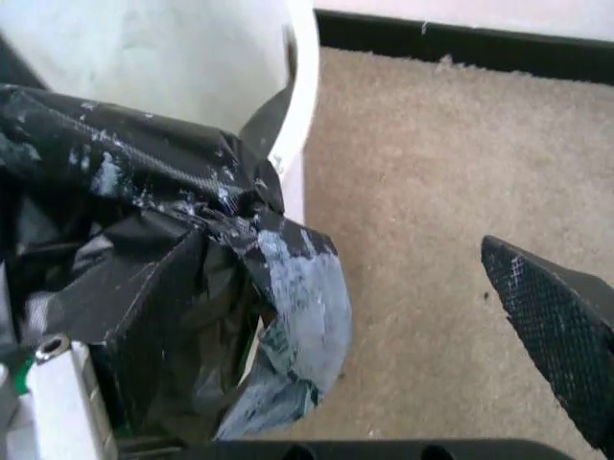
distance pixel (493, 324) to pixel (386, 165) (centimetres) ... 21.7
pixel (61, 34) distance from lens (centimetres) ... 25.1
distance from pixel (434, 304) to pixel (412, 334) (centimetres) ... 4.3
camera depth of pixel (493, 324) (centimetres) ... 36.9
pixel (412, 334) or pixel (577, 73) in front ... pixel (412, 334)
